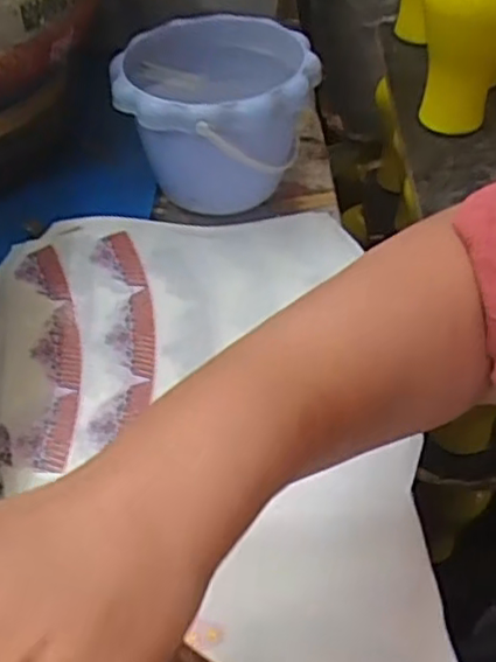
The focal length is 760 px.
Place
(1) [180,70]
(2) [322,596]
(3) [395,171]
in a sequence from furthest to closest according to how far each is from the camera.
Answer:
1. (3) [395,171]
2. (1) [180,70]
3. (2) [322,596]

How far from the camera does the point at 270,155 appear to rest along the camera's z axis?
59.8 cm

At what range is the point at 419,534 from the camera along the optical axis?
0.419 m

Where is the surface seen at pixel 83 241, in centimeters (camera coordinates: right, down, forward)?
(-13.0, -7.1, 59.7)

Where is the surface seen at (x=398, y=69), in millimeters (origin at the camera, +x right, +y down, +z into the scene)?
(208, -362, 1072)

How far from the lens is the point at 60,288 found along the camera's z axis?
1.859ft

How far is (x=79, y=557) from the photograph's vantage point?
197 millimetres

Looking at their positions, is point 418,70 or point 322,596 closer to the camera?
point 322,596

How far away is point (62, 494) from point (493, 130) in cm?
80.5

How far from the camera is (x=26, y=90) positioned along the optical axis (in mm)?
578

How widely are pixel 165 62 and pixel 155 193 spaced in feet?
0.354

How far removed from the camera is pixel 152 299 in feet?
1.823

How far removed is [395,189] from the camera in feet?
4.123

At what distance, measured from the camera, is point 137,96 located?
1.812 ft

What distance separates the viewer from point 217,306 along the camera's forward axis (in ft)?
1.826

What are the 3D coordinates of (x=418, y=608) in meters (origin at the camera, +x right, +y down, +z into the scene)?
(0.089, 0.146, 0.395)

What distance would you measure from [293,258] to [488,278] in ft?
0.959

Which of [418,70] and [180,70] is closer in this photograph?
[180,70]

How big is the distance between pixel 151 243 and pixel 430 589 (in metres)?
0.328

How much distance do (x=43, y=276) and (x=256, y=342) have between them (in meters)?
0.325

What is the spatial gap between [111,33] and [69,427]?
0.490 metres

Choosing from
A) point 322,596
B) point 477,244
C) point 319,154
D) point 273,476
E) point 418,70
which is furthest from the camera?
point 418,70

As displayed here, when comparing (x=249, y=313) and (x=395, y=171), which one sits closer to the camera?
(x=249, y=313)
